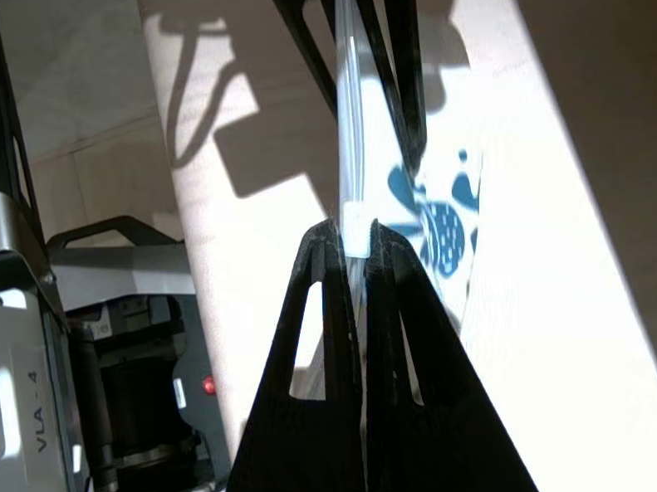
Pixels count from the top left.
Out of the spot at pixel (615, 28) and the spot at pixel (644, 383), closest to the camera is the spot at pixel (644, 383).
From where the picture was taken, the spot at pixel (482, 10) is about 29.6 cm away.
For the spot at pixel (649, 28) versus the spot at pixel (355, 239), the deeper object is the spot at pixel (649, 28).
